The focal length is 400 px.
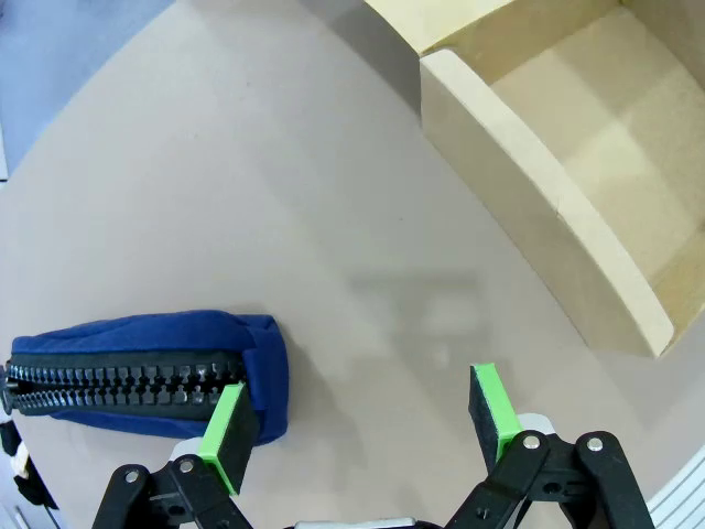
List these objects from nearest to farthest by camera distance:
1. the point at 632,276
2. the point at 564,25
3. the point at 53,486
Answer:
the point at 632,276
the point at 564,25
the point at 53,486

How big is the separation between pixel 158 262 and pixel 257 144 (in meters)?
0.115

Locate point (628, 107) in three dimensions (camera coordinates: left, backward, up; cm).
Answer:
(-20.9, -23.6, 12.4)

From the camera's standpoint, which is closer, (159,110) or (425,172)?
(425,172)

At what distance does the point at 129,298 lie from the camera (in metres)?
0.276

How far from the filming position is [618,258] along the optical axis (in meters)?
0.148

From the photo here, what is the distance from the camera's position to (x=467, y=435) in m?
0.230

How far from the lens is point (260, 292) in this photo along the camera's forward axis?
0.854 feet

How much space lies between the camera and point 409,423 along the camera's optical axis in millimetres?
237

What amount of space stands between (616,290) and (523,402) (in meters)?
0.109

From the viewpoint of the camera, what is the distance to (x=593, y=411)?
219 millimetres

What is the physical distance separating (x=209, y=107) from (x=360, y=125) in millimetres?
125

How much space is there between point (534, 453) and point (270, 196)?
0.229 meters

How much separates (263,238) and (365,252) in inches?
2.74

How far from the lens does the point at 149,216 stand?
282 millimetres

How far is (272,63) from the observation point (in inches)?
11.12

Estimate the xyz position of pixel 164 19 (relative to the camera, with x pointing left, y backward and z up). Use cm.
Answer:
(18.9, -31.2, 25.1)

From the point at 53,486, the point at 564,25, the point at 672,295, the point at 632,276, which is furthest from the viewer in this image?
the point at 53,486

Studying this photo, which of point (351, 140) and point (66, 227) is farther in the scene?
point (66, 227)

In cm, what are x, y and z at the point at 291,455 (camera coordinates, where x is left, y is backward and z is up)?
(4.2, -24.5, -12.4)

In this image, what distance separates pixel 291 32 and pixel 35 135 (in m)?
0.312

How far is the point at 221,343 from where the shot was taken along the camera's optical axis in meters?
0.182

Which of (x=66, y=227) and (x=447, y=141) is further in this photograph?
(x=66, y=227)
